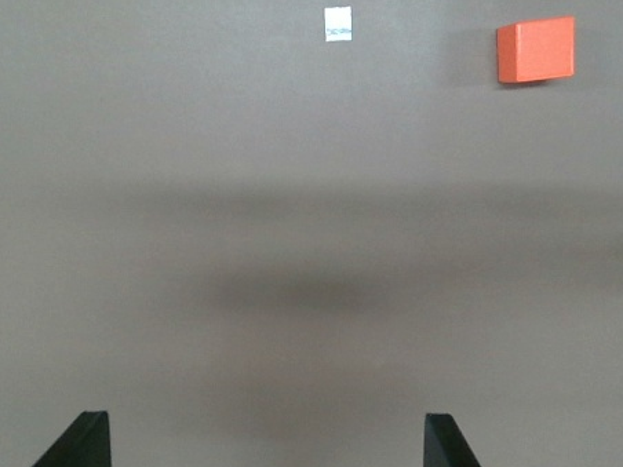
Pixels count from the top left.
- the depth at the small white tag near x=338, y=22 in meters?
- Around 0.482 meters.
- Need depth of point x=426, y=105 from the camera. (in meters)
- Around 0.504 meters.
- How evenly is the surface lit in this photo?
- Unevenly, with soft dark bands.
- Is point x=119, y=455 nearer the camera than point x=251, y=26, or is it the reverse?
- Point x=251, y=26.
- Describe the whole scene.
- The camera looks at a plain grey surface that is mostly empty. An orange block sits near the top right, and a small white tag with faint bluish marks is near the top centre. Two dark gripper fingertips show at the bottom edge, one on the left and one on the right.
